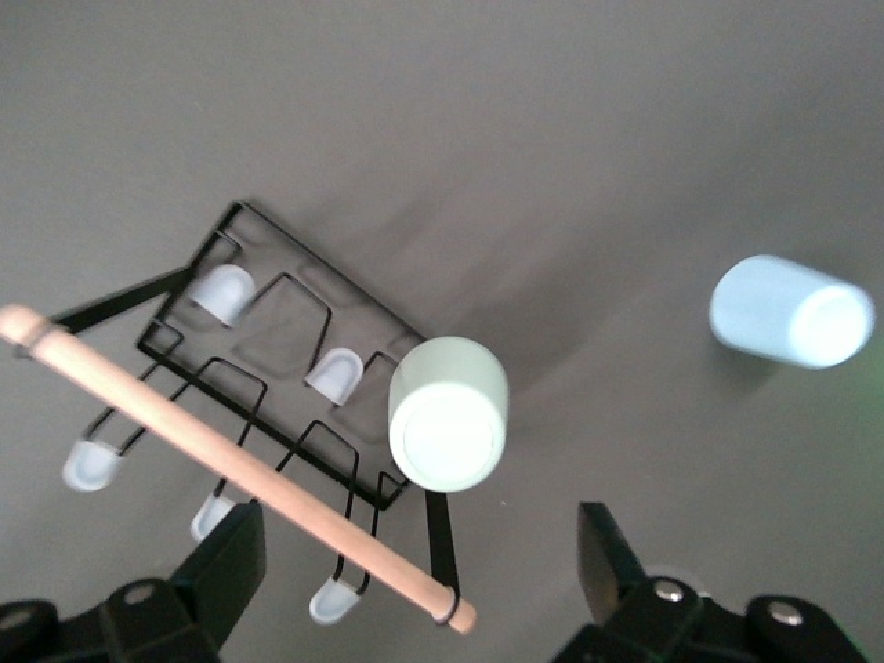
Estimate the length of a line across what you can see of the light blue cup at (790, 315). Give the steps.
True size ≈ 7.1 cm
Edge pixels: (776, 360), (807, 267)
Size in the image = √((807 − 776)² + (360 − 267)²) = 98 px
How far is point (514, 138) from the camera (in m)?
0.38
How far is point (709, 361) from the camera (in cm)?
44.0
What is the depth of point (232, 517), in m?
0.14
